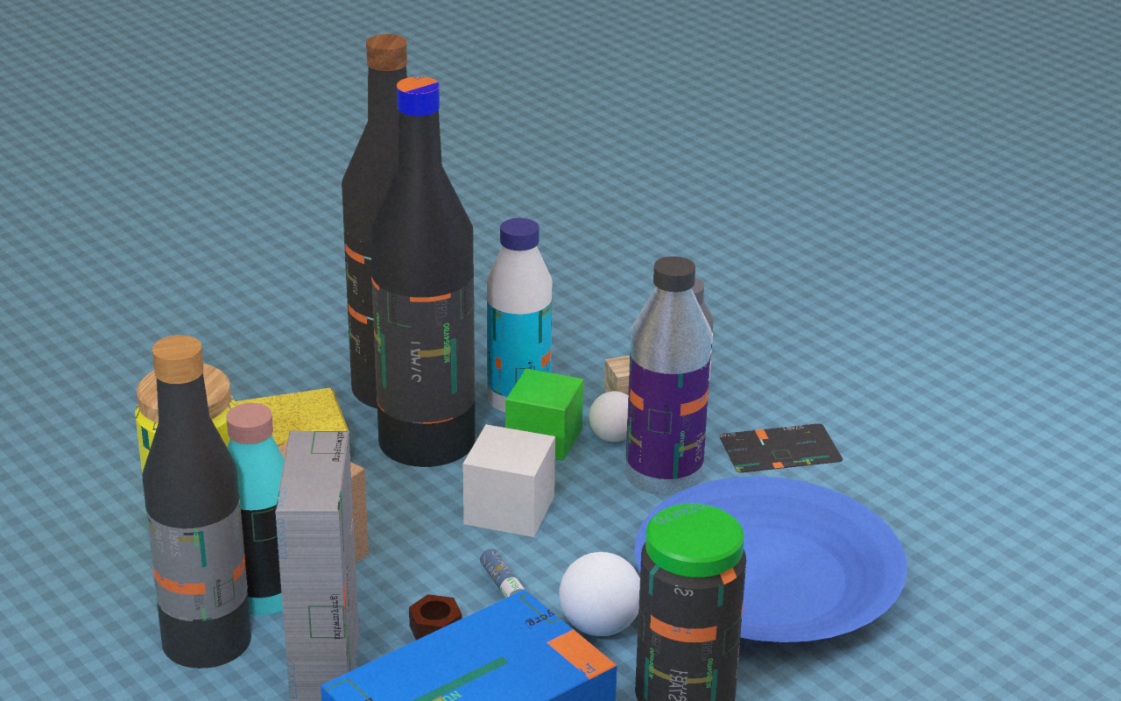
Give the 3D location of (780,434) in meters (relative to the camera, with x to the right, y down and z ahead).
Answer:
(0.175, 0.066, 1.542)

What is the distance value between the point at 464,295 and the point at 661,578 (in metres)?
0.33

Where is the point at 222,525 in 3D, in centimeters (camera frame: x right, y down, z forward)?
(-21.6, 11.2, 124.4)

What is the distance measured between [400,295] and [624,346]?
29.2 cm

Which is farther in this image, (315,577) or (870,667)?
(870,667)

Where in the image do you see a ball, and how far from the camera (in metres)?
(600, 594), 1.294 metres

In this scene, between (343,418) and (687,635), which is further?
(343,418)

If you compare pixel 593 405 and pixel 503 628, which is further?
pixel 593 405

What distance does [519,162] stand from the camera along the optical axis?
1959 mm

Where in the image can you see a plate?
(803, 556)

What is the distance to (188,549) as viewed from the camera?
1242 millimetres

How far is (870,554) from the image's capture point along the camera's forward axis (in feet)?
4.56

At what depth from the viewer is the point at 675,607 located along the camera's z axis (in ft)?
3.93

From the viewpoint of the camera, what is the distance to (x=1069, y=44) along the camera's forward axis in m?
2.25

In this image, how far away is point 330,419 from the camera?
4.887ft

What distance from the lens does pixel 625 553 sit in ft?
4.62

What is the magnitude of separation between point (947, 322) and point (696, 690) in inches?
23.00

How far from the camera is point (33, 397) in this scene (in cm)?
157.4

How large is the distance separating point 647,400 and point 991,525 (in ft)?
0.89
